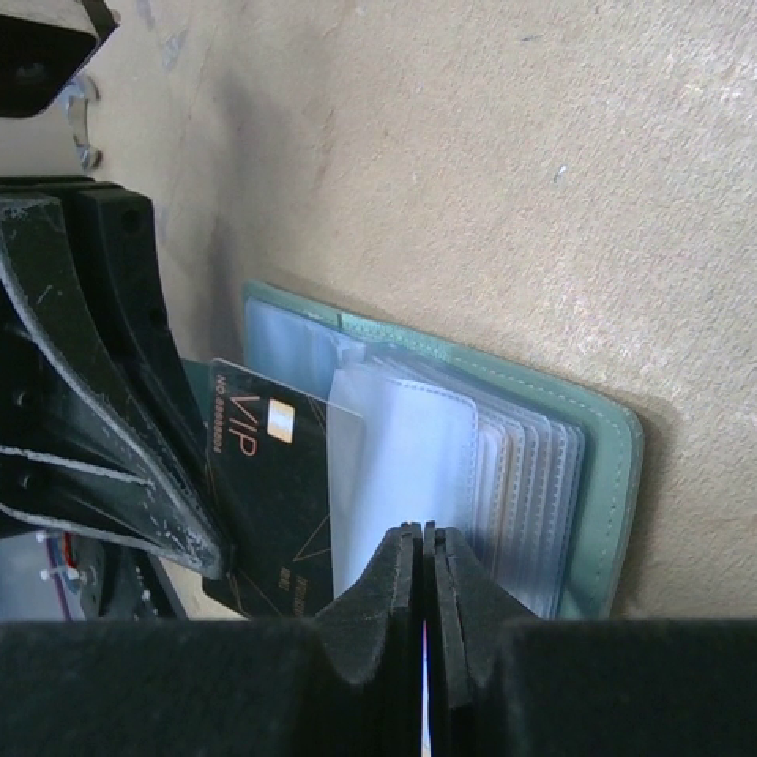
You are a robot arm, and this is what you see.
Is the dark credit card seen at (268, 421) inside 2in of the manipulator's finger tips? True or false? false
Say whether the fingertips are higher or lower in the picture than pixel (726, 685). higher
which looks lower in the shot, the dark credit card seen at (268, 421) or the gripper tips the gripper tips
